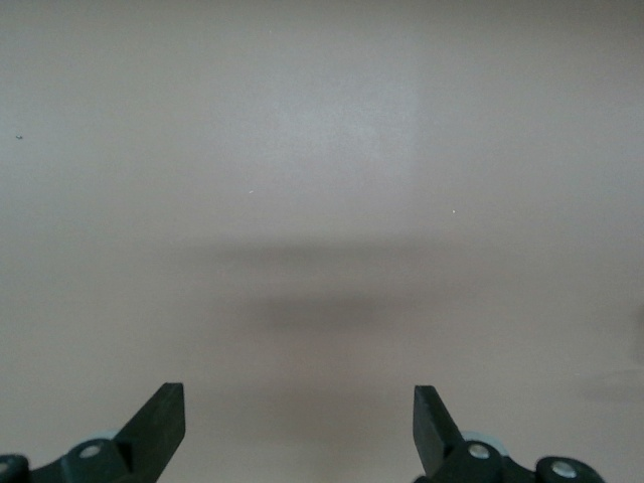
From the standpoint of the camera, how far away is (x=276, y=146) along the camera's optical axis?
20.34 inches

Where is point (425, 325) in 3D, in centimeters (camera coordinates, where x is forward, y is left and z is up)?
(56.3, -14.4, -11.5)

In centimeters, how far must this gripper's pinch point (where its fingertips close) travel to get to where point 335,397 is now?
45.4

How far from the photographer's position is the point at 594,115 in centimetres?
50.5

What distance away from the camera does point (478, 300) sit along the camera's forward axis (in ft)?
1.820

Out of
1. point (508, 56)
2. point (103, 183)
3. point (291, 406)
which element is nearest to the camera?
point (508, 56)

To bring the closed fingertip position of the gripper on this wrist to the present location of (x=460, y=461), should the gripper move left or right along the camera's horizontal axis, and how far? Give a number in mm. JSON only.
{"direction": "right", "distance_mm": 46}

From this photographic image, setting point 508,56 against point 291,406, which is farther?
point 291,406

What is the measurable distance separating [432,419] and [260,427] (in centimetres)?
54.1

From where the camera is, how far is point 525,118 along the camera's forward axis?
507 millimetres

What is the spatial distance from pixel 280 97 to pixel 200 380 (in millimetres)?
423

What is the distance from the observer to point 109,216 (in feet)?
1.762

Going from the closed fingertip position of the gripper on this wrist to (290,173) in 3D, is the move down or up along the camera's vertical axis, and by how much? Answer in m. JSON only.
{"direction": "up", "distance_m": 0.159}

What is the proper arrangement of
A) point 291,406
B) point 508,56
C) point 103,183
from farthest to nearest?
point 291,406
point 103,183
point 508,56

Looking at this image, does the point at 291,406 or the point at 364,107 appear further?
the point at 291,406

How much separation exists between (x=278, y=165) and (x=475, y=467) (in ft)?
1.526

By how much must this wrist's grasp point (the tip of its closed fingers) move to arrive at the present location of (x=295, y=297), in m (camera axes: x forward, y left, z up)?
(0.392, 0.032, -0.011)

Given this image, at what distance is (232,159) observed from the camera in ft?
1.708

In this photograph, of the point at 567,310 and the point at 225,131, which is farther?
the point at 567,310

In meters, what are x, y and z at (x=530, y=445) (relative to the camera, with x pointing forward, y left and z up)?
(0.598, -0.318, -0.309)

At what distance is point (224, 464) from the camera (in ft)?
2.003

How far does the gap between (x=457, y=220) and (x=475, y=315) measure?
0.141 metres

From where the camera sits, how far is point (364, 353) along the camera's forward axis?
1.877 feet

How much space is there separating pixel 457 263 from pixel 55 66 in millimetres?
593

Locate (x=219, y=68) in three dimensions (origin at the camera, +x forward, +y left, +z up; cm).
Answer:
(49.9, 13.5, 22.7)

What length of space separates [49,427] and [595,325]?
836mm

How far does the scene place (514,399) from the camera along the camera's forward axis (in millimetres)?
583
